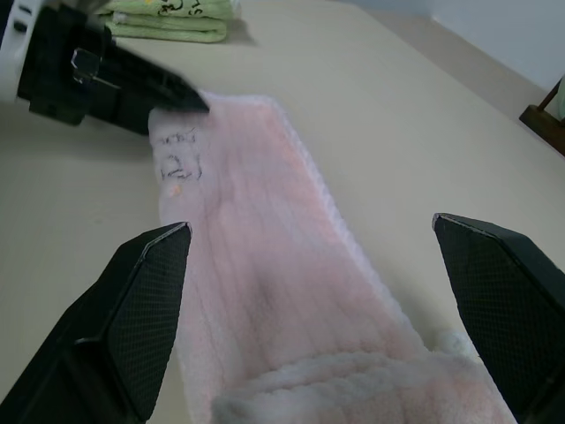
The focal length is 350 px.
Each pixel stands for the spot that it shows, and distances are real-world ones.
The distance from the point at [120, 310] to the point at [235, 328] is 10.5 centimeters.
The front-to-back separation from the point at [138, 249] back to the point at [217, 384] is 6.6 centimeters.
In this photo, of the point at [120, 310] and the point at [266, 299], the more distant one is the point at [266, 299].
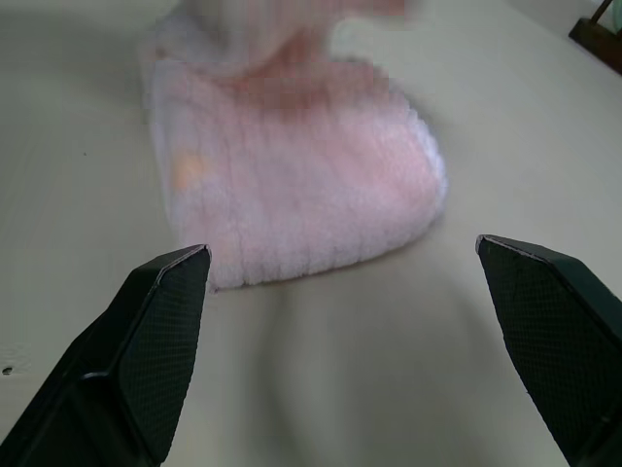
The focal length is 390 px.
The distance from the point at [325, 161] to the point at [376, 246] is 4.7 centimeters.
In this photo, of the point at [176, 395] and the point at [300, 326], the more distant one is the point at [300, 326].
